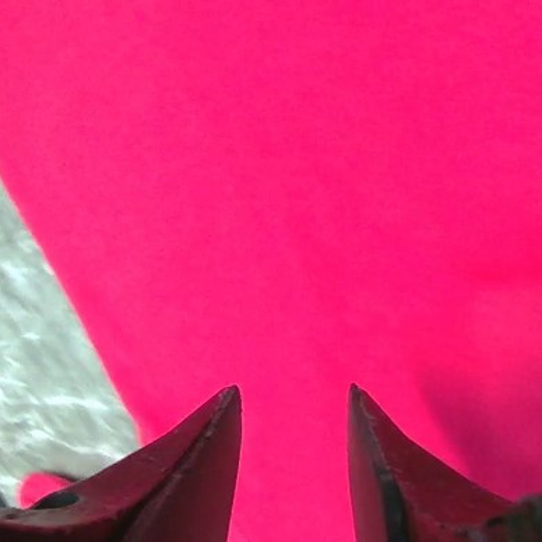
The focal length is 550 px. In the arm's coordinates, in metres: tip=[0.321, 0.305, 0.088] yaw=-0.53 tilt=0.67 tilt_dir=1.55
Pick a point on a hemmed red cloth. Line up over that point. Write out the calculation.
Hemmed red cloth: at (463, 208)
Spot straight below the gripper: (362, 332)
Offset right in the picture ~ 0.034 m
Offset up in the picture ~ 0.048 m
Picture right, in the arm's axes = (cos(yaw), sin(yaw)) = (cos(-0.53), sin(-0.53)) = (0.863, -0.506)
Picture up, in the arm's axes = (-sin(yaw), cos(yaw)) = (0.506, 0.863)
Move = offset right * picture right + offset up * picture up = 0.034 * (0.863, -0.506) + 0.048 * (0.506, 0.863) = (0.054, 0.024) m
Target = tip + move = (0.321, 0.305) + (0.054, 0.024) = (0.375, 0.329) m
Distance to move = sqrt(0.054**2 + 0.024**2) = 0.059 m
Lined up already (within 0.02 m)? 0.059 >= 0.02, so no
